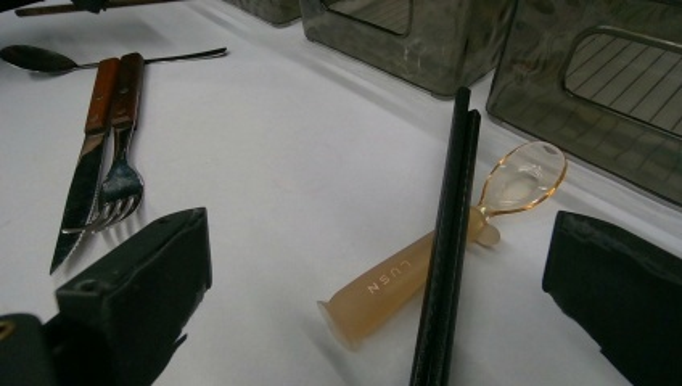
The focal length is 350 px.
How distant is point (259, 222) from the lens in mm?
169

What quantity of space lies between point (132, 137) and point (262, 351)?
0.555 ft

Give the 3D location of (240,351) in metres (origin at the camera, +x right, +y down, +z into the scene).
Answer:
(-0.037, 0.059, 0.130)

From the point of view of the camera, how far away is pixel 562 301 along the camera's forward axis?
81 mm

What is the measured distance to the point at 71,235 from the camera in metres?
0.17

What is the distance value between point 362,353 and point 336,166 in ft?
0.32

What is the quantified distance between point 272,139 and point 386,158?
0.229 ft

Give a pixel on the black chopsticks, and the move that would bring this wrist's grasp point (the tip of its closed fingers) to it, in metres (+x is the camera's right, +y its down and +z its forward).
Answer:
(451,234), offset (0.035, 0.010, 0.025)

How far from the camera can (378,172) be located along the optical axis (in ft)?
0.60

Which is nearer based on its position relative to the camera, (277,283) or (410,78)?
(277,283)

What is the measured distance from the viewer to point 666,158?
0.476 feet

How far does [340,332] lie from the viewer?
0.400ft

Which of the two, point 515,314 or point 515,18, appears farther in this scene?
point 515,18

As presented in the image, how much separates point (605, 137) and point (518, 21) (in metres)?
0.07

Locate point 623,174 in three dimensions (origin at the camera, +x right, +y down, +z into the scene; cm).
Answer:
(13.2, -0.9, 16.2)

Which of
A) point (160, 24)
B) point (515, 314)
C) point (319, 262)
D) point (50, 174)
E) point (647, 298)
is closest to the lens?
point (647, 298)

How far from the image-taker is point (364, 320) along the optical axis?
0.12m

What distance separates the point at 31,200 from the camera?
195mm
